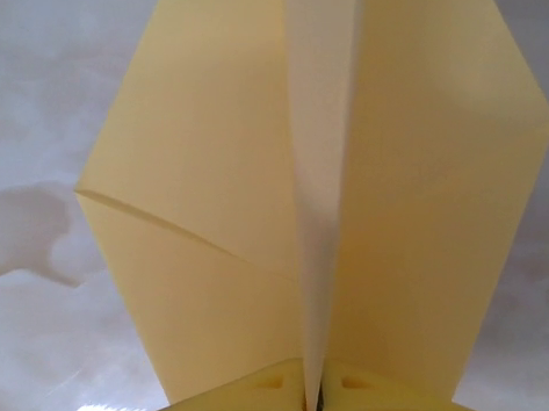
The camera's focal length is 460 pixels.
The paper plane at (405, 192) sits 4.5 centimetres from the gripper's fingertips.
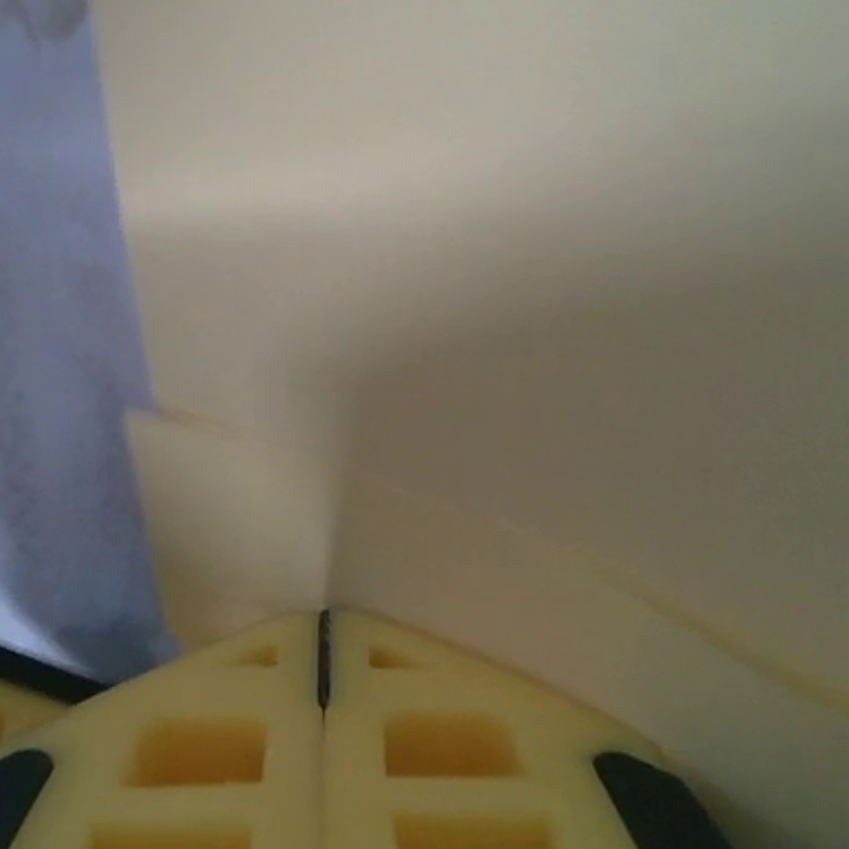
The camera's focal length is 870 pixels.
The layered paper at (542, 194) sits 5.6 centimetres from the gripper's fingertips.
